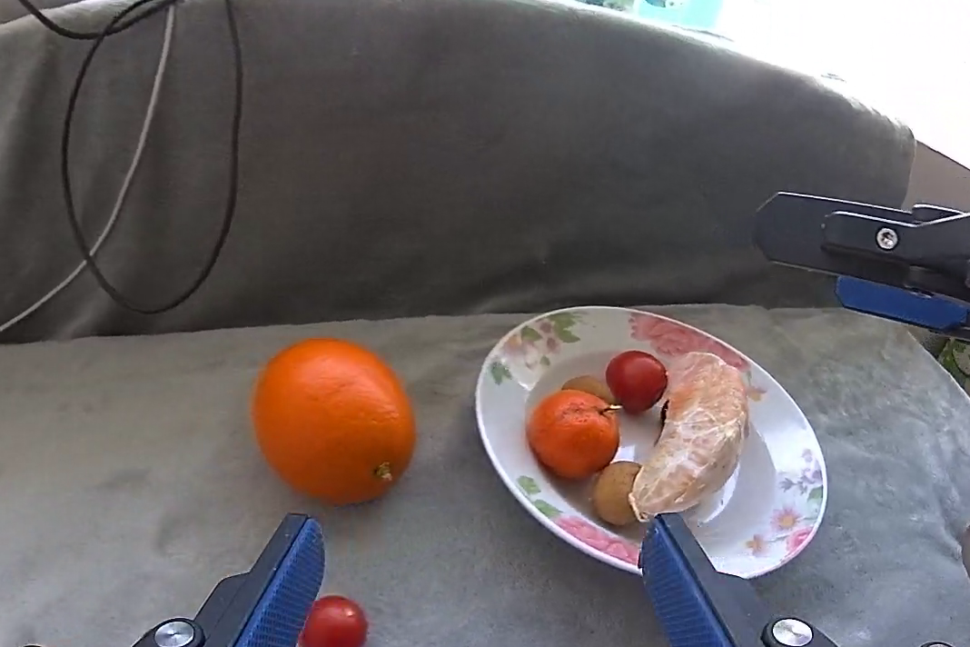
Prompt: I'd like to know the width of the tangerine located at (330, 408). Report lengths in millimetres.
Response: 60 mm

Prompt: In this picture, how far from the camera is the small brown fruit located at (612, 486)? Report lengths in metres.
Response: 0.223 m

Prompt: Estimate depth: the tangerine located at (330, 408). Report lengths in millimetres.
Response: 195 mm

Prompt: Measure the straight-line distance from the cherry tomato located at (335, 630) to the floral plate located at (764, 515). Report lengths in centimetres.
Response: 18.9 cm

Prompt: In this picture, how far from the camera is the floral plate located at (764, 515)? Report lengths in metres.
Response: 0.228 m

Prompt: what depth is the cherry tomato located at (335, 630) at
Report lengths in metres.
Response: 0.166 m

